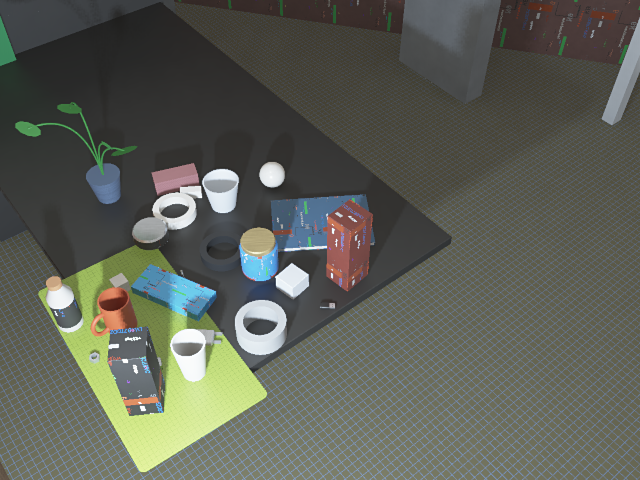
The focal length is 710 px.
Find the depth of the block at [292, 281]. 1.59m
camera to the box at [174, 292] longer than camera to the spot at pixel [279, 111]? Return a boolean. False
quick check: the spot at pixel [441, 339] or the bottle at [63, 305] closer to cam? The bottle at [63, 305]
If you measured from the camera, would the spot at pixel [268, 231] or the spot at pixel [502, 36] be closer? The spot at pixel [268, 231]
Please compute the straight-line distance between the bottle at [63, 305] and the box at [174, 292]. 0.24m
